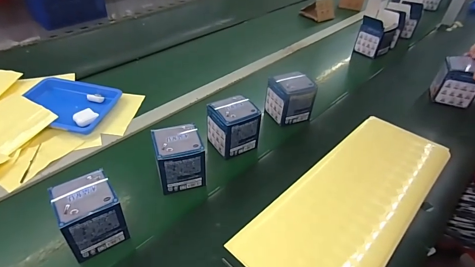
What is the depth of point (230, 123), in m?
0.583
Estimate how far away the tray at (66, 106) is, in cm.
73.7
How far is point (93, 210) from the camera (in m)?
0.413
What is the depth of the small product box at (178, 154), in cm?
54.6
